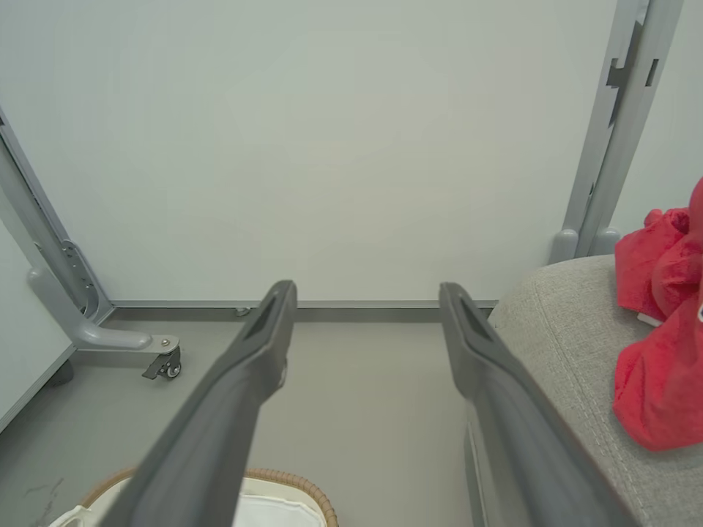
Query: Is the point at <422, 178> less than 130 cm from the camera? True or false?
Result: true
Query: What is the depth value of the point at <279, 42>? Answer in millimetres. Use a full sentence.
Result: The point at <279, 42> is at a depth of 504 mm.
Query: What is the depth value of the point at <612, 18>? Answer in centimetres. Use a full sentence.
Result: Seen from the camera, the point at <612, 18> lies at a depth of 45.6 cm.
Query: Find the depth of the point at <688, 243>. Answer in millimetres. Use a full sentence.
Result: The depth of the point at <688, 243> is 221 mm.
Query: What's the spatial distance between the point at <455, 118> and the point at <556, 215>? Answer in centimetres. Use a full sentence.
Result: Between the point at <455, 118> and the point at <556, 215>, the distance is 24.5 cm.
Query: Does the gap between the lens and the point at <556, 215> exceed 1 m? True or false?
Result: false
